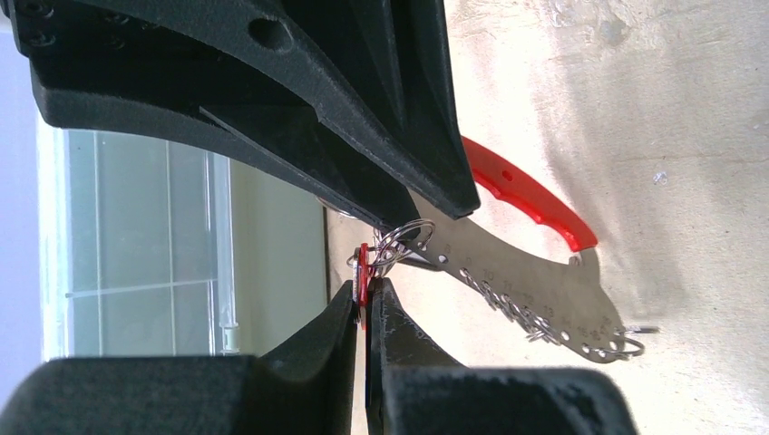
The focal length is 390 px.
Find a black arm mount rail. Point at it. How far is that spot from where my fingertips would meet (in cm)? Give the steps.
Where the fingertips would meet: at (369, 284), depth ≈ 14.8 cm
Black arm mount rail: at (297, 85), depth ≈ 9.8 cm
Forward = object depth − fingertip depth = 9.8 − 14.8 = -5.0 cm
Right of the fingertips ≈ -1.5 cm
Down from the fingertips ≈ -5.8 cm
Straight-line distance = √(forward² + right² + down²) = √((-5.0)² + (-1.5)² + (-5.8)²) = 7.8 cm
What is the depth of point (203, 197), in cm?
30.0
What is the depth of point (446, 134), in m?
0.125
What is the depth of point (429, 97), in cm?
12.5
